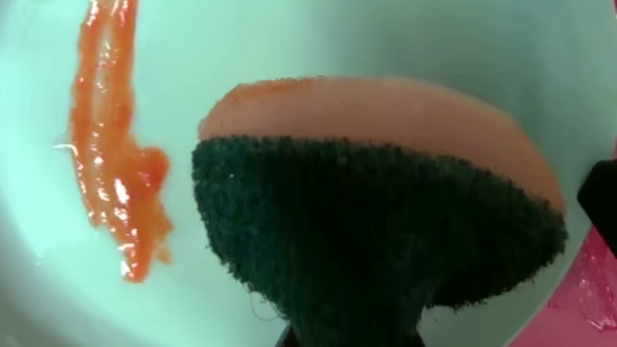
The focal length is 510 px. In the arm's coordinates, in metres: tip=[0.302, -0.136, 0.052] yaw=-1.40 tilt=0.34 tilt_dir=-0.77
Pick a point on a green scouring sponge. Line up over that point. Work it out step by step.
Green scouring sponge: at (369, 231)
Going straight down, the gripper lands at: (294, 203)
Offset right in the image ≈ -0.003 m
Offset up in the image ≈ 0.028 m (measured parallel to the ground, though from here the point appears below the landing spot)
Image right, in the arm's axes = (cos(yaw), sin(yaw)) = (cos(-1.40), sin(-1.40)) = (0.170, -0.985)
Image up, in the arm's axes = (-sin(yaw), cos(yaw)) = (0.985, 0.170)
Move = offset right · image right + offset up · image up = -0.003 · (0.170, -0.985) + 0.028 · (0.985, 0.170) = (0.027, 0.008) m
Goal = tip + move = (0.302, -0.136) + (0.027, 0.008) = (0.329, -0.128) m
Length of the move = √(0.027² + 0.008²) = 0.028 m
Lined up before the move (within 0.02 m)? 0.028 ≥ 0.02, so no
